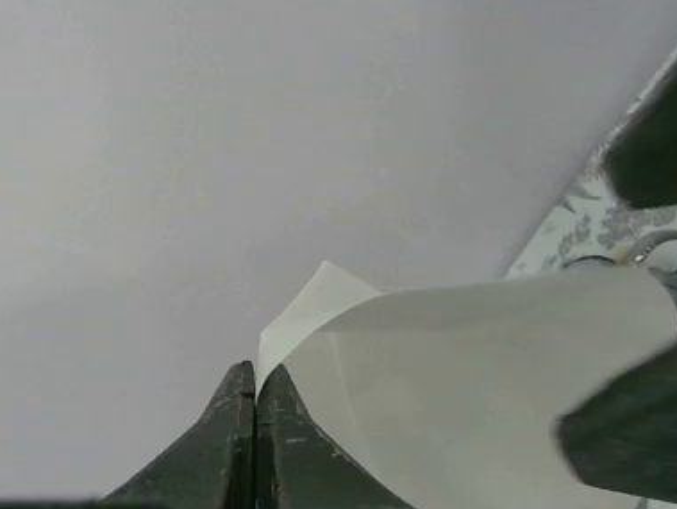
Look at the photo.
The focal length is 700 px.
(1) is pixel (117, 225) closer than 10 in to the camera
True or false?
Solution: false
(2) Give the 3D distance separating pixel (117, 225) and pixel (533, 11). Measure in inches.
Solution: 16.3 in
(3) Compared with pixel (458, 58), is pixel (277, 411) farther from the camera? True or false?
Solution: false
